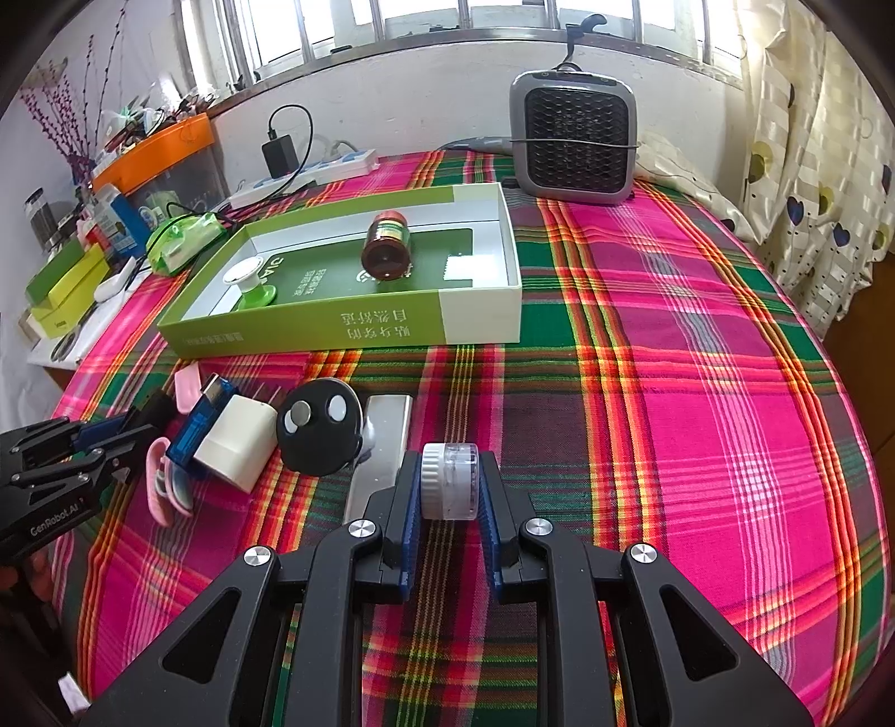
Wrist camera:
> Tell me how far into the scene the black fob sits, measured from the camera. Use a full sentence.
The distance from the camera to the black fob is 0.133 metres.
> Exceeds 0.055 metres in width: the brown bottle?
nope
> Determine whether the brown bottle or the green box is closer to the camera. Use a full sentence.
Between the brown bottle and the green box, the one more in the foreground is the green box.
